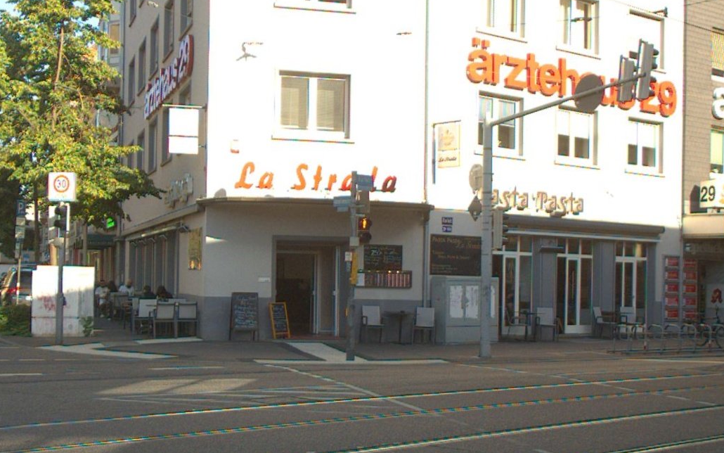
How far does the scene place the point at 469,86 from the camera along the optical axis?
3009cm

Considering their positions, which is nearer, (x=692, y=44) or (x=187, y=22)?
(x=187, y=22)

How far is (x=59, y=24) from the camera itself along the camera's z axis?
3042cm

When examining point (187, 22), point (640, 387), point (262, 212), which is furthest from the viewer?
point (187, 22)

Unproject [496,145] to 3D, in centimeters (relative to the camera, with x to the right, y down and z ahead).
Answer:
(363, -209, 3109)

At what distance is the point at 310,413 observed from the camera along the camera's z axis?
12.5 m

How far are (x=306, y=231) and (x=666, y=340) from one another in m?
9.85

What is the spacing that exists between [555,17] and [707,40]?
24.6 ft

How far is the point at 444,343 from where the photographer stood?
93.7 feet

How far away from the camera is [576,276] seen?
33.2 metres

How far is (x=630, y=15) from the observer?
35.2 metres

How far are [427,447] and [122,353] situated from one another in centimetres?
1388

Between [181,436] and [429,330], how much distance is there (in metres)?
18.7

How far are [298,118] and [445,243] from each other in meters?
5.07

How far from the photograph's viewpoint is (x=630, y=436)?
11337 mm

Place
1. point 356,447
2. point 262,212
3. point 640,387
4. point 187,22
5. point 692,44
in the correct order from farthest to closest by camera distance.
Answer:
point 692,44 → point 187,22 → point 262,212 → point 640,387 → point 356,447

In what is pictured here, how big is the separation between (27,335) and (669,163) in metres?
20.4

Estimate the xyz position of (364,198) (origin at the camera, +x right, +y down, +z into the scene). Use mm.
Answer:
(36, -536, 22847)

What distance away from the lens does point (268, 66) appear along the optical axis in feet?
90.8

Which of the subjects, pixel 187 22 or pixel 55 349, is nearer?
pixel 55 349

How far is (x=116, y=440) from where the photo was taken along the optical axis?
1005 cm

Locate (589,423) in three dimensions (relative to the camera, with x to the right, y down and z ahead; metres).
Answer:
(2.47, 2.04, 12.48)

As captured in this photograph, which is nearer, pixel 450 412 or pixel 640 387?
pixel 450 412
